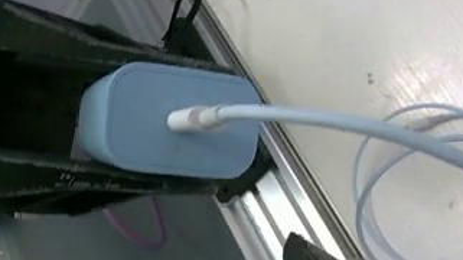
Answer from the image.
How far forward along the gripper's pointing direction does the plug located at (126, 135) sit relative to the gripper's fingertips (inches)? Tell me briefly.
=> Approximately 0.7 inches.
